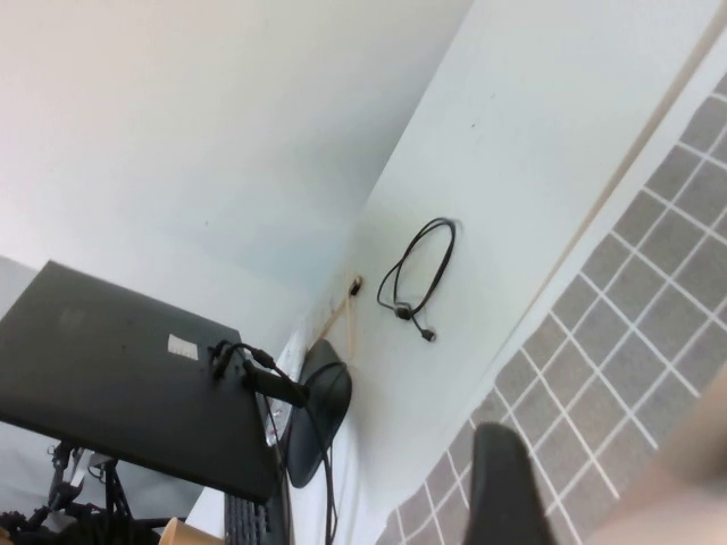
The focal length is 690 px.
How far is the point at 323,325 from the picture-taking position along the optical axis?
1.146m

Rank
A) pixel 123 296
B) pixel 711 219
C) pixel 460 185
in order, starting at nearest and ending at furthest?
pixel 711 219 < pixel 460 185 < pixel 123 296

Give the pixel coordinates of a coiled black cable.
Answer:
[414,273]

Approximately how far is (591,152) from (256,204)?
0.780 meters

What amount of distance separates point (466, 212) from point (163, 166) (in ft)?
2.125

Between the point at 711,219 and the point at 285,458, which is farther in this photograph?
the point at 285,458

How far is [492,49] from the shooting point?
3.117ft

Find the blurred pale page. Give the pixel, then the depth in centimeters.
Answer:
(682, 476), 39.6 centimeters

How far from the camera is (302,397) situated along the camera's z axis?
3.268 ft

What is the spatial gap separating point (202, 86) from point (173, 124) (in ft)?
0.275

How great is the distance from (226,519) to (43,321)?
1.590ft

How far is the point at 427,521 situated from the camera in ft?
2.009

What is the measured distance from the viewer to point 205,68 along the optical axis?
116.9 centimetres

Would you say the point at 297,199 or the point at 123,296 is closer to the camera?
the point at 123,296

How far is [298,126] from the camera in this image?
124.1cm

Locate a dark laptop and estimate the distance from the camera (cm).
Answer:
[126,374], 82.5 cm

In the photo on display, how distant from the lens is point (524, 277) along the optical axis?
0.638m

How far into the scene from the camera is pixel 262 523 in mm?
982

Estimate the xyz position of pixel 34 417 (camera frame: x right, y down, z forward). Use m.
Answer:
(-0.315, 0.125, 0.671)

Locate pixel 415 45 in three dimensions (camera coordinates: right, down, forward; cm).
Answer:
(9.4, -42.1, 120.7)
